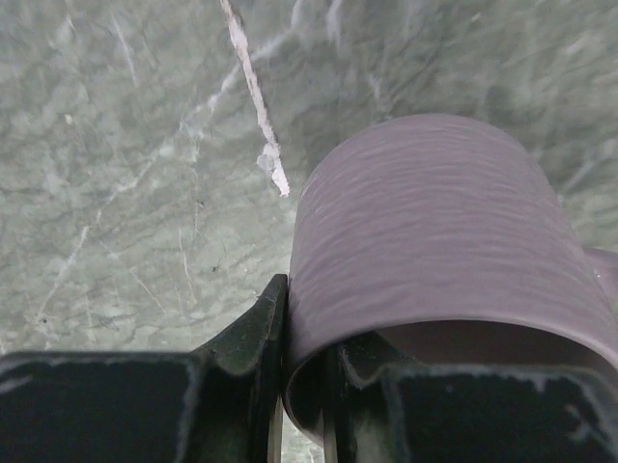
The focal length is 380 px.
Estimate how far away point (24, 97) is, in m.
0.18
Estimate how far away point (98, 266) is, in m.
0.23
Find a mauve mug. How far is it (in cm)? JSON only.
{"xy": [436, 243], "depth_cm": 8.9}
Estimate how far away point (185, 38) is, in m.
0.17
